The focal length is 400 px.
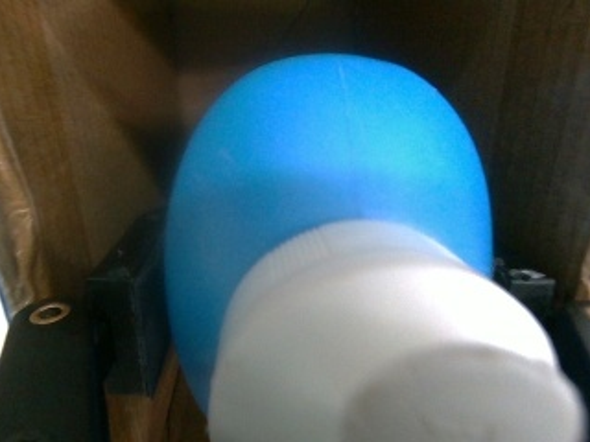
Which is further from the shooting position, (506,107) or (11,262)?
(506,107)

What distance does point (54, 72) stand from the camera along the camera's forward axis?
0.224 feet

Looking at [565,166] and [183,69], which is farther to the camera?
[183,69]

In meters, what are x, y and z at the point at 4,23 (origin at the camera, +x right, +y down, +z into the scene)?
(-0.045, -0.031, 0.058)

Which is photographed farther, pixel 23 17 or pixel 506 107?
pixel 506 107

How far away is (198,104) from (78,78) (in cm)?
13.4

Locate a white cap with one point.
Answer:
(384,339)

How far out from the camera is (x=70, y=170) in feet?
0.237

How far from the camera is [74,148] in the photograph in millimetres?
75

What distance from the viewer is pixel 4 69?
57 mm

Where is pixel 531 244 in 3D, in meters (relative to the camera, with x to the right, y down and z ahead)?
(0.045, 0.004, 0.079)

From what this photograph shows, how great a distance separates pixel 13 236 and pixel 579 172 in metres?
0.088

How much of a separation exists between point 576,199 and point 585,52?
0.023m

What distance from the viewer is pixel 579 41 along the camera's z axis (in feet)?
0.221

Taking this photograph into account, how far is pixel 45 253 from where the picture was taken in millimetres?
61

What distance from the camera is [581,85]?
66 millimetres

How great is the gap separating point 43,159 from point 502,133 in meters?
0.085

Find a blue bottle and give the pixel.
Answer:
(330, 157)

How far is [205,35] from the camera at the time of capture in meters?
0.198
